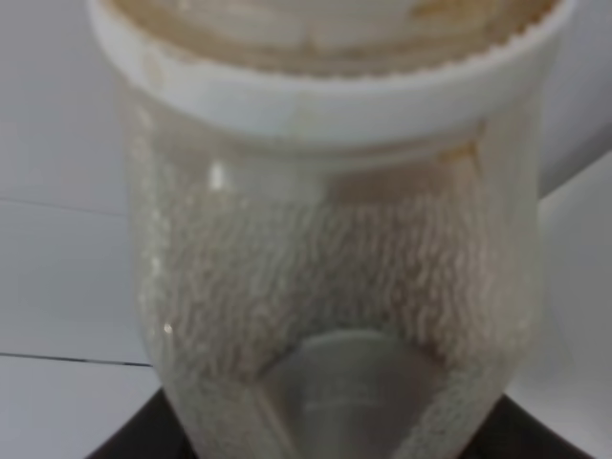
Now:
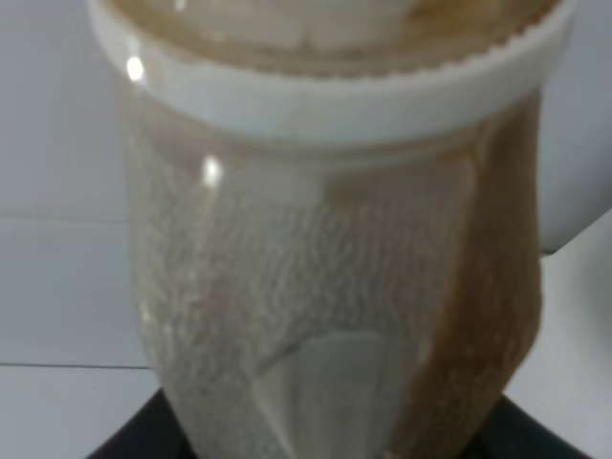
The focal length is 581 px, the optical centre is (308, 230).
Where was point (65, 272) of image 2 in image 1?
out of view
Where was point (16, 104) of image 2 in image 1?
out of view
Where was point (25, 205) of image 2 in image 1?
out of view
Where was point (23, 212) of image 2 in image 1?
out of view
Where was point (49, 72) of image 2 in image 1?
out of view
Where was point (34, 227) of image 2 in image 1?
out of view
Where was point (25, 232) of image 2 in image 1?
out of view
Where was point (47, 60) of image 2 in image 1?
out of view
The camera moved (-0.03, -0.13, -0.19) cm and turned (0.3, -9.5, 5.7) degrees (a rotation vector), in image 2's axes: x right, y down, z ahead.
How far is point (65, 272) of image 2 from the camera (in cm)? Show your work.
Match in image 1: out of view, so can't triangulate
Estimated depth ≈ 43.1 cm
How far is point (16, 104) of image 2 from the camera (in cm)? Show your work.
Match in image 1: out of view, so can't triangulate
Estimated depth ≈ 31.3 cm
